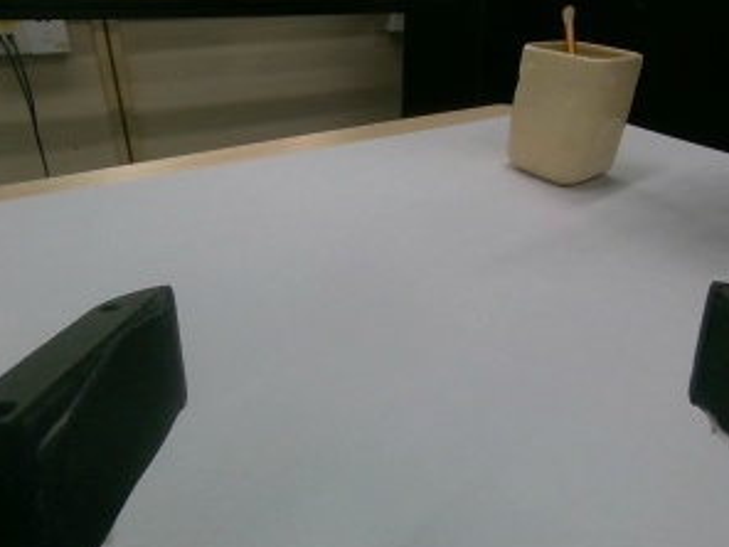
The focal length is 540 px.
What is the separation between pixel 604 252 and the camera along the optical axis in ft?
1.23

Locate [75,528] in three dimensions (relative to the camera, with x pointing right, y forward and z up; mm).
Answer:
(-33, 62, -29)

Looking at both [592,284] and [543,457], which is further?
[592,284]

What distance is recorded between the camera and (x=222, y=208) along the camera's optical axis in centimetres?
40.7

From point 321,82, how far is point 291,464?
1675mm

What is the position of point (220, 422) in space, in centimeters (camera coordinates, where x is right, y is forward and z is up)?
(-6.1, 23.0, -6.3)

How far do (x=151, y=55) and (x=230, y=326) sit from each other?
4.404 ft

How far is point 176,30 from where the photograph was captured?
1400 millimetres

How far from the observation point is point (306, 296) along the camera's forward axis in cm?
31.3

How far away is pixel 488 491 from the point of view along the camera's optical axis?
20.4 centimetres

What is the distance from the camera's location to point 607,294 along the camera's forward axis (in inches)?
12.86

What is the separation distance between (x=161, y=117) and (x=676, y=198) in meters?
1.36

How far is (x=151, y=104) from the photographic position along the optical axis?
144.8cm

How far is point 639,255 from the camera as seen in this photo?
0.37 meters

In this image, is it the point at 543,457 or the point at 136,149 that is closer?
the point at 543,457

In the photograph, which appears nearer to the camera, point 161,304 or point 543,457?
point 161,304

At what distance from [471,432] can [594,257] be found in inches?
7.70
